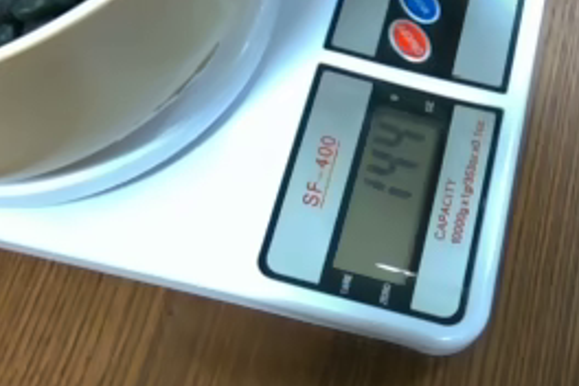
Operator: Would turning the camera left swing it away from or toward the display?
Robot: away from
Operator: For a narrow frame that holds only half the photo, left or right, which half should go in so the display is included?
Robot: right
